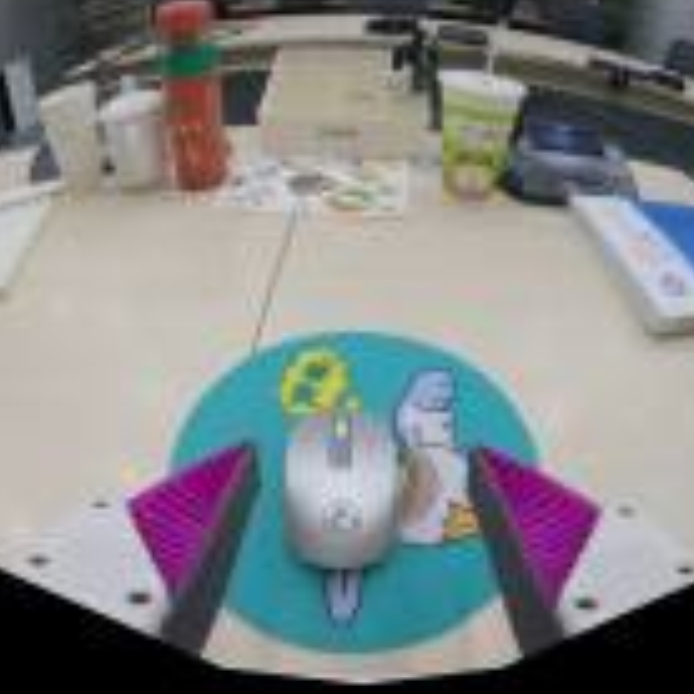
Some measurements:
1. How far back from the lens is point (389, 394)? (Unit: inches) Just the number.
11.3
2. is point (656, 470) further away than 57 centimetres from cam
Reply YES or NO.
NO
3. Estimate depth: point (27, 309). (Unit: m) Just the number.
0.340
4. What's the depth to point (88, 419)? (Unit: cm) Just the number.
26.8
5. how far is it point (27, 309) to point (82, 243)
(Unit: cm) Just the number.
10.8
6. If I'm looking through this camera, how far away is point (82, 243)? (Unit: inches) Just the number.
16.2
